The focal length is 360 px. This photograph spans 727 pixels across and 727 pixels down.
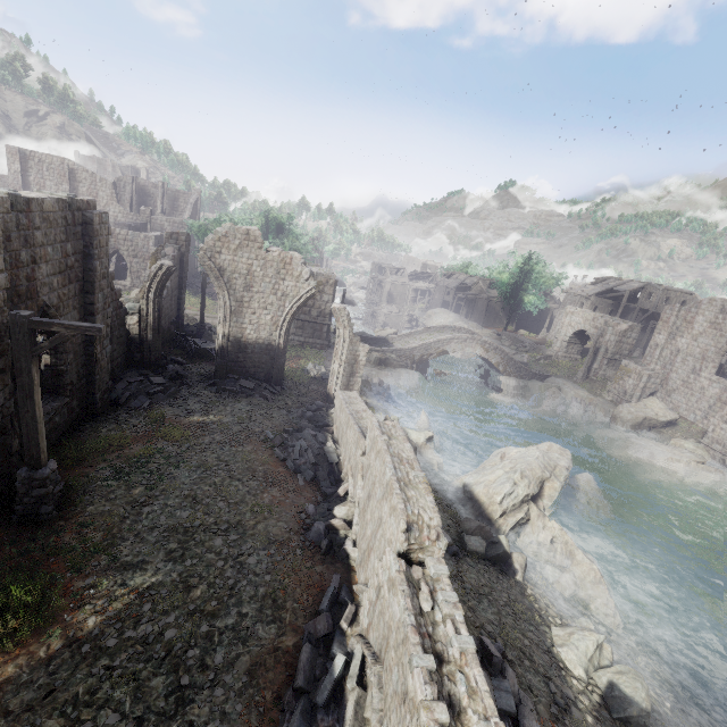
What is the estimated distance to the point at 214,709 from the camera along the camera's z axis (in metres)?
5.50

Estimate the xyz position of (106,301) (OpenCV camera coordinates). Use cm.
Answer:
(-910, -219, 1286)

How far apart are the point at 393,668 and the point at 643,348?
57.0 meters

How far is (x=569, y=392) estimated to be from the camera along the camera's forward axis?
3491cm

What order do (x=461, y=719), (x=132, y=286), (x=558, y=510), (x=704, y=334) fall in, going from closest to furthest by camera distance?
(x=461, y=719)
(x=558, y=510)
(x=704, y=334)
(x=132, y=286)

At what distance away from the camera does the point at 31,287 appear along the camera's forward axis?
29.9 ft

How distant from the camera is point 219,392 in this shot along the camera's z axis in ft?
56.2

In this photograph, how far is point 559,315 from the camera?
53.2 m

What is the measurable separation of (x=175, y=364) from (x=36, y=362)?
1256cm

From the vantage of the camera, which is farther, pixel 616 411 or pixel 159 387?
pixel 616 411

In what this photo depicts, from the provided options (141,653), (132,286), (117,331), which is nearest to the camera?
(141,653)

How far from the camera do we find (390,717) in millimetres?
4723

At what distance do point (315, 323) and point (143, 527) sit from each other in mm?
21803

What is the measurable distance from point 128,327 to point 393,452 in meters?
14.2

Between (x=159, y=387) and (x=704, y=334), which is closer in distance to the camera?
(x=159, y=387)

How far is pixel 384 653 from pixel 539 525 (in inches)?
430

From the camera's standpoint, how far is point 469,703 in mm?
4121

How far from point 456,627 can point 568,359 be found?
1750 inches

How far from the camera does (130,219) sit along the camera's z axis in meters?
50.2

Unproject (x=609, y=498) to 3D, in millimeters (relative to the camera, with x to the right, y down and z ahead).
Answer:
(12675, 6938, 18734)

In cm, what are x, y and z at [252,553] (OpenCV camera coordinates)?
(-257, 441, 843)

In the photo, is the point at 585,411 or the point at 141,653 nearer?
the point at 141,653

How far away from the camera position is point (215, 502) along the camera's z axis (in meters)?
9.90
